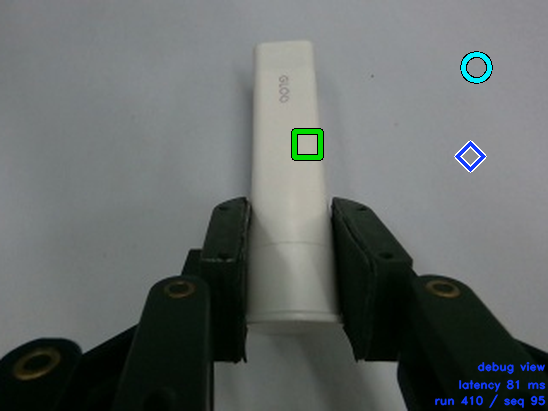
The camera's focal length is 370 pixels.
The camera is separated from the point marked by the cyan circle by 15.3cm.
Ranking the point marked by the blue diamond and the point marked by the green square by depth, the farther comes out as the point marked by the blue diamond.
